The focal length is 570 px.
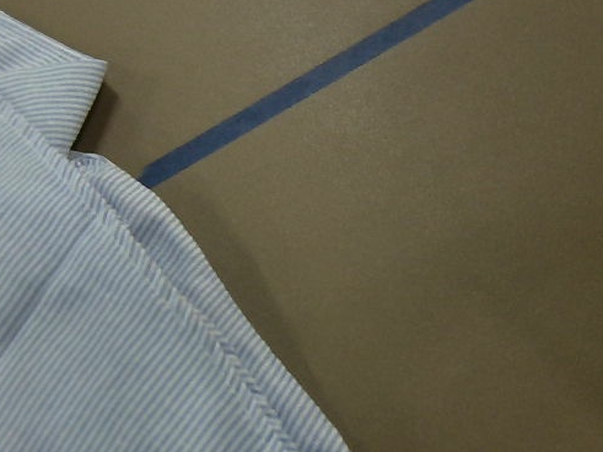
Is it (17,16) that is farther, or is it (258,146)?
(17,16)

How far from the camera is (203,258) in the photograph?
0.191 metres

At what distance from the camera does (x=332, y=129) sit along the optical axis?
0.205m

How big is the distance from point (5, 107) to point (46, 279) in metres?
0.078

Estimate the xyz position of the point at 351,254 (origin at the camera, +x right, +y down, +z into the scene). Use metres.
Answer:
(0.017, 0.010, 0.187)

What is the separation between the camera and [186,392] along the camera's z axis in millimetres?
170

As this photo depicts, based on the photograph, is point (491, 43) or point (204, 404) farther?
point (491, 43)

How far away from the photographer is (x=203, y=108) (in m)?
0.218

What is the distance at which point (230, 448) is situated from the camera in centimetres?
16.3

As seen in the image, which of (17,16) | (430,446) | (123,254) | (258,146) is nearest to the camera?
(430,446)

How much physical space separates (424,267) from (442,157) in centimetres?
4.0

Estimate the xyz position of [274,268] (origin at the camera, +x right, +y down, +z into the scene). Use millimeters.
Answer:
(-9, 14, 190)

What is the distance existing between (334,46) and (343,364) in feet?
0.396

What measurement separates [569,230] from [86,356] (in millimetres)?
157

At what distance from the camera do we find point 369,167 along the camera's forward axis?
197 millimetres

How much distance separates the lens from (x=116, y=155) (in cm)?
21.9

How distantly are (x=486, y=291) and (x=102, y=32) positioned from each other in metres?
0.189

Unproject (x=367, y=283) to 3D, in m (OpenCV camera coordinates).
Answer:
(0.021, 0.018, 0.183)

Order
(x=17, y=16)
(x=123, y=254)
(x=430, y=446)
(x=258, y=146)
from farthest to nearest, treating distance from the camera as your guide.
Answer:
(x=17, y=16) → (x=258, y=146) → (x=123, y=254) → (x=430, y=446)

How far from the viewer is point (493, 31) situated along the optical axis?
0.211 meters

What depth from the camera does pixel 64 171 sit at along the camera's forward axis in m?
0.196

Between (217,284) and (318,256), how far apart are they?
3.5 cm

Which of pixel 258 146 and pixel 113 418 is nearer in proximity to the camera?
pixel 113 418
